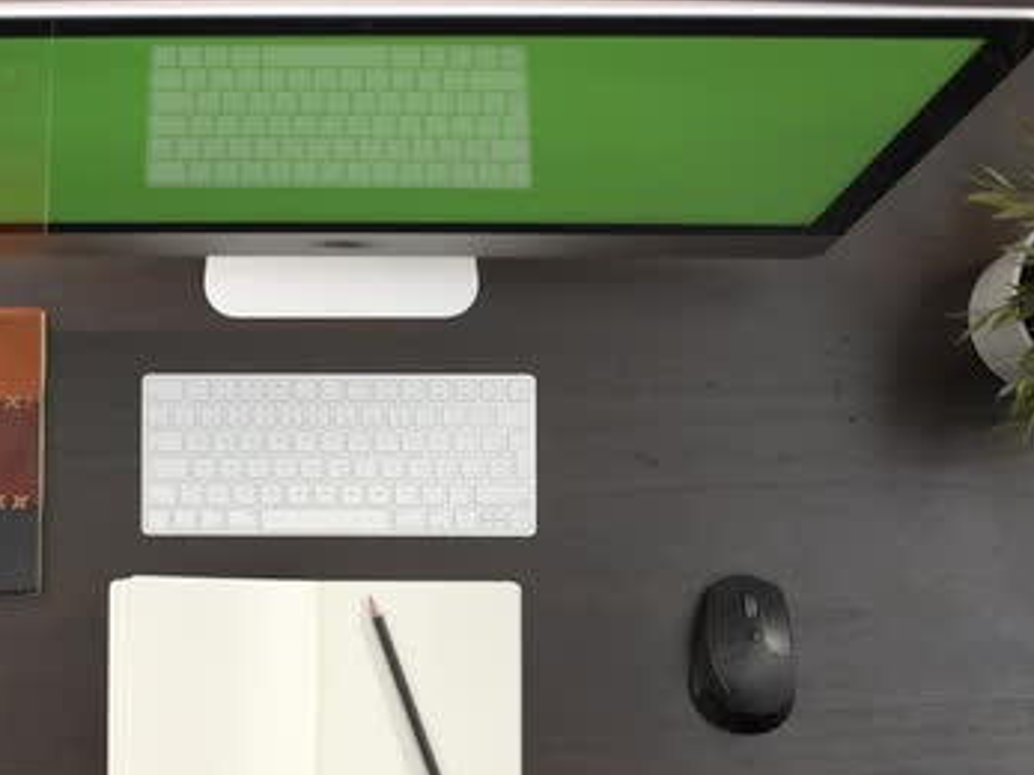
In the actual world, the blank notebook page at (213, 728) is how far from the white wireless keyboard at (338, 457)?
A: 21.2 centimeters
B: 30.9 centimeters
A
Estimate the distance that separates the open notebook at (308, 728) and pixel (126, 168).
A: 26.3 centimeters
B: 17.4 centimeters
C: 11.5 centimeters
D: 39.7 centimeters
D
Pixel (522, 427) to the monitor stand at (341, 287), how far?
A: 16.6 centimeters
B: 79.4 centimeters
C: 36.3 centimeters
A
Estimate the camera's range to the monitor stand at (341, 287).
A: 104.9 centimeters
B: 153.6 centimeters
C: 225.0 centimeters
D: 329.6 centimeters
A
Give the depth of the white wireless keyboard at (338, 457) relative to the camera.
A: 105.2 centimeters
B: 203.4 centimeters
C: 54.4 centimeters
A
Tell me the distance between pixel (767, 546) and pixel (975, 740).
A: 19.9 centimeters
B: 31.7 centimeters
A
